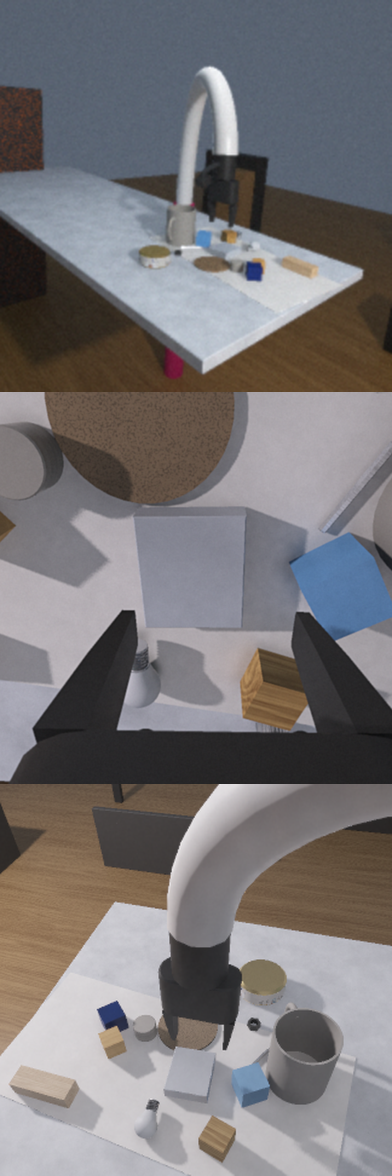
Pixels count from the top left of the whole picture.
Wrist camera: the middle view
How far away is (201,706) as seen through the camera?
11.45 inches

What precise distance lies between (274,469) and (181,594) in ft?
0.296

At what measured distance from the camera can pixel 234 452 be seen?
198 millimetres

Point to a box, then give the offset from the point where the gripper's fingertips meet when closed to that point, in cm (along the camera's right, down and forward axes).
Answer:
(191, 565), offset (-1.0, -3.0, 6.1)

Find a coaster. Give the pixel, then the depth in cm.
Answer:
(142, 439), 19.4 cm

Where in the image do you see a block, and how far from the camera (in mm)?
[343,586], 190 mm

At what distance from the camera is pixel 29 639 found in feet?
0.877

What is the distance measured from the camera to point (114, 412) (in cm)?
18.8

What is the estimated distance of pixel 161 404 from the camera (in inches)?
7.30

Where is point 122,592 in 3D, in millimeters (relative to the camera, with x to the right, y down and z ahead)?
(-50, 3, 244)

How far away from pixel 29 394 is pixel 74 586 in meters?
0.115

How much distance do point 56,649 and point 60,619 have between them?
28 millimetres

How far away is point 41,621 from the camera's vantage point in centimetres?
25.9

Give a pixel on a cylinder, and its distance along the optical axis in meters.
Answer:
[17, 459], 0.181 meters

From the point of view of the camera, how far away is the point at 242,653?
0.263 metres

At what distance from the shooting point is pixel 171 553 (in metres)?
0.206

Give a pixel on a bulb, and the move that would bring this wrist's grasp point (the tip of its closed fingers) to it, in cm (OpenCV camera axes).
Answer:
(142,679), offset (-4.5, 4.7, 9.9)

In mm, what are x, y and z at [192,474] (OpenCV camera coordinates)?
(-2, -64, 201)

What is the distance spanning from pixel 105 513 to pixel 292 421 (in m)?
0.118
